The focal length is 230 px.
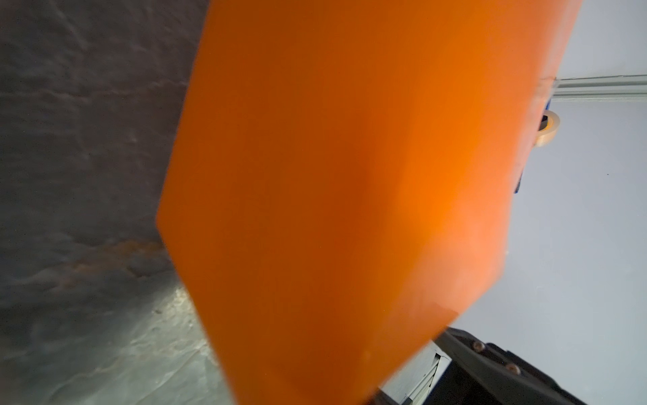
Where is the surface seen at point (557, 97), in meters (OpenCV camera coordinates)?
(0.576, -0.238, 0.570)

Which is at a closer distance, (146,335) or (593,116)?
(146,335)

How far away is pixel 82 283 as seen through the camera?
6.9cm

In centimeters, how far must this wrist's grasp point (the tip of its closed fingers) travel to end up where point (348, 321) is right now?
4.0

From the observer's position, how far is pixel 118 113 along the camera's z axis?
0.066 m

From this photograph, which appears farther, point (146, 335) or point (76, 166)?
point (146, 335)

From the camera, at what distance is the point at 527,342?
0.519 meters

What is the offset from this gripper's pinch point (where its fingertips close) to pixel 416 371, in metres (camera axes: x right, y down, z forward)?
(0.181, 0.274, 0.366)

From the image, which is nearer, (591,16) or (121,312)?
(121,312)

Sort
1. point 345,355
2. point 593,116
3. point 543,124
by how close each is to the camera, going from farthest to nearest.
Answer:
point 593,116, point 543,124, point 345,355

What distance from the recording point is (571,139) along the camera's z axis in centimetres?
54.2

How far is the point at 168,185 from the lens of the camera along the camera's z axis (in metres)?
0.077

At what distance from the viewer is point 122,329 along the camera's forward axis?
8.0 centimetres

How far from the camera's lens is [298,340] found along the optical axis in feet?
0.186

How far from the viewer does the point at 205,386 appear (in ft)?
0.360

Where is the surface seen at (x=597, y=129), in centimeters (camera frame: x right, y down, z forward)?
(62.2, -15.0, 52.4)

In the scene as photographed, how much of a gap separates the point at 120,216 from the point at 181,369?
0.228 ft

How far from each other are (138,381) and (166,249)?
0.165 ft

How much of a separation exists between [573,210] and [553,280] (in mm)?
156

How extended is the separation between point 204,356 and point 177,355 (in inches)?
0.52

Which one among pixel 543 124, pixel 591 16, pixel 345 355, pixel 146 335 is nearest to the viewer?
pixel 345 355

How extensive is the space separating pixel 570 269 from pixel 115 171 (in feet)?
2.490

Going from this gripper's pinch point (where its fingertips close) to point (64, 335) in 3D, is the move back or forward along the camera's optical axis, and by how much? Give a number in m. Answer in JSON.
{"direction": "back", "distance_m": 0.025}

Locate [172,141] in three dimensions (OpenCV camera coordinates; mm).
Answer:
(-52, -18, 77)

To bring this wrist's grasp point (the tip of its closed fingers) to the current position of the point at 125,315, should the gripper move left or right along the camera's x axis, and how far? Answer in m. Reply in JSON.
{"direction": "left", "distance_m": 0.070}

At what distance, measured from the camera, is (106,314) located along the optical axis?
0.247 ft

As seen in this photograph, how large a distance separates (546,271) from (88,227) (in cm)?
74.3
